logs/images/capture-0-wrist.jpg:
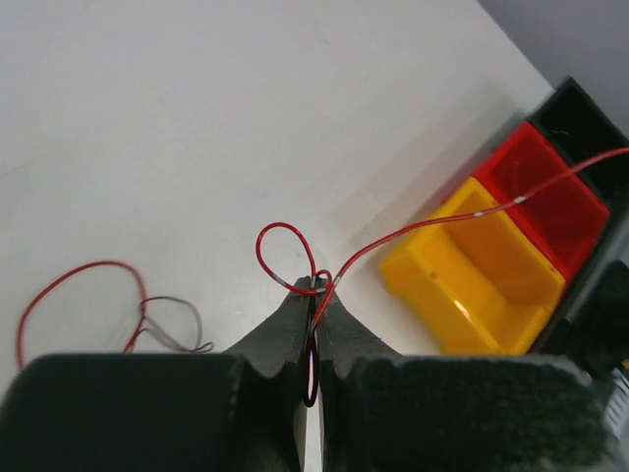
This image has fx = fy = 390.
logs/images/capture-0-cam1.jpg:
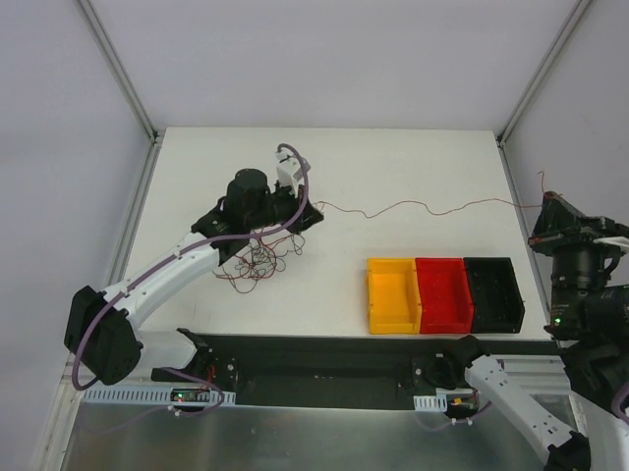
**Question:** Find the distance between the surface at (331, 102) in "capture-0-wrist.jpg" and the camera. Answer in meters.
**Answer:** 0.451

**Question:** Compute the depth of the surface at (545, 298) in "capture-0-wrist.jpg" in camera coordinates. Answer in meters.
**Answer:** 0.400

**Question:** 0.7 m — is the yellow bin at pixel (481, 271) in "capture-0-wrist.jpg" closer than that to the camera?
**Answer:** Yes

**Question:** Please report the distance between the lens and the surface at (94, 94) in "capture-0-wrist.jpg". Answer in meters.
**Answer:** 0.365

